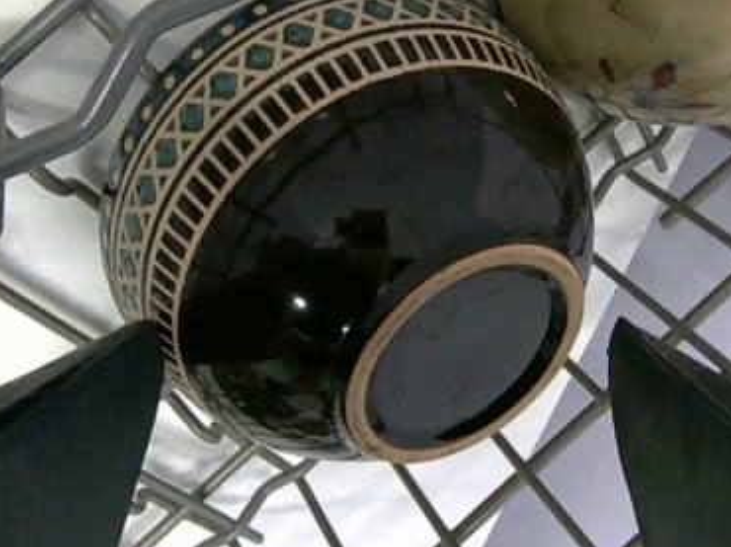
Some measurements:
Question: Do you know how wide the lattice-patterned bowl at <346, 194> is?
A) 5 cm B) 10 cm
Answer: B

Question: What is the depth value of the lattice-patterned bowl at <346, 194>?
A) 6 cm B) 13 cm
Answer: B

